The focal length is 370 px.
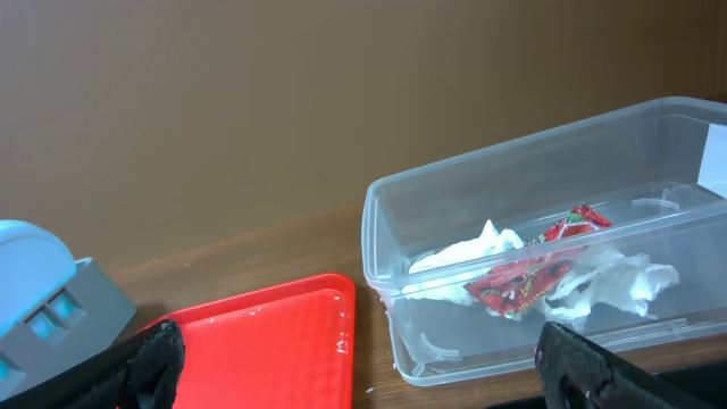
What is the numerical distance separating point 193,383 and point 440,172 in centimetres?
33.5

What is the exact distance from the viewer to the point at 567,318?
0.894 ft

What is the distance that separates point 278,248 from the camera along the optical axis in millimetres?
579

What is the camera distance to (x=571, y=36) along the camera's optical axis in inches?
20.24

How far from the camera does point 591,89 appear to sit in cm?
54.5

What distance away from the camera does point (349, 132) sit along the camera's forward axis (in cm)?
58.6

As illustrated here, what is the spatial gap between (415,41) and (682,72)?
1.283ft

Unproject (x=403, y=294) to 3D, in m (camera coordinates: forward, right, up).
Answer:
(0.248, 0.029, -0.062)

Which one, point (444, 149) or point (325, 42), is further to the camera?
point (444, 149)

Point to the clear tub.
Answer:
[386,238]

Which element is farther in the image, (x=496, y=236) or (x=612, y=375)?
(x=496, y=236)

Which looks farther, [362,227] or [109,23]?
[109,23]

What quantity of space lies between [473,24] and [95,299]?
2.094 feet

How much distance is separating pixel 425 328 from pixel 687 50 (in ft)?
1.873

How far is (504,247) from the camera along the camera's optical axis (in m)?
0.359

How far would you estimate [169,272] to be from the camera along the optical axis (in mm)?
629

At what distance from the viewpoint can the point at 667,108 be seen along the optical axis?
0.352 meters

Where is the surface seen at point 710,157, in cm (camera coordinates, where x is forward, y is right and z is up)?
(32.9, 31.6, 4.1)
